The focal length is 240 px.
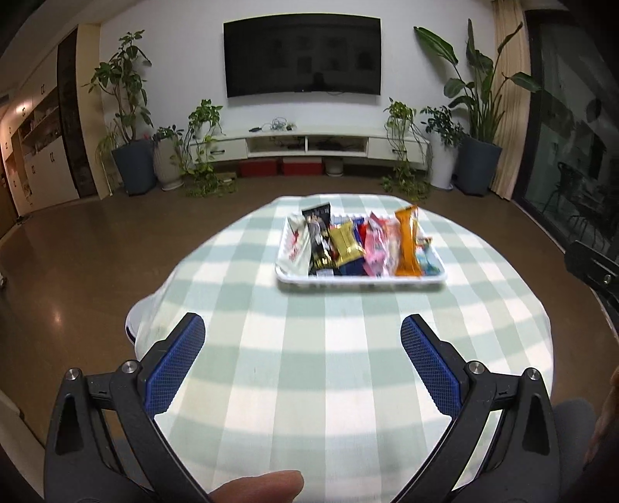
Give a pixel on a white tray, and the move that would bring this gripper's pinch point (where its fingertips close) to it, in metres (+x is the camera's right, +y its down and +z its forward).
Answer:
(360, 281), offset (0.084, 0.013, 0.209)

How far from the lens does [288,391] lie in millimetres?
241

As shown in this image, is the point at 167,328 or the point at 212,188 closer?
the point at 167,328

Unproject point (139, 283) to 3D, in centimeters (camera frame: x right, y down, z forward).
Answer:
(-86.9, 18.7, 105.3)

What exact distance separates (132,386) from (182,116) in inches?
95.12

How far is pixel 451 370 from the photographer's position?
6.5 cm

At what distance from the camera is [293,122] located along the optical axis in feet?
6.410

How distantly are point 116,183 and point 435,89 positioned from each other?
11.596ft

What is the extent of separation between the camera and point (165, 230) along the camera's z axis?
56.59 inches

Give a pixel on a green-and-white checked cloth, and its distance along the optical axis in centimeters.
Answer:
(310, 368), 26.6 centimeters

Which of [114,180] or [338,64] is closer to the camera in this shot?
[338,64]

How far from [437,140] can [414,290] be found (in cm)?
192.0

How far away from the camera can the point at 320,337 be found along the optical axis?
0.988 feet

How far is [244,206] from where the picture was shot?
1.632m

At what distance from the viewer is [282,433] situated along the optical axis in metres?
0.198

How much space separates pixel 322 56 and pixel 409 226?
78.04 inches

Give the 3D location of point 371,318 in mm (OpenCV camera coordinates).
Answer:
(99, 99, 321)

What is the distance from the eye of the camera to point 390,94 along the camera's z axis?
1714mm

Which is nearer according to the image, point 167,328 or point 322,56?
point 167,328
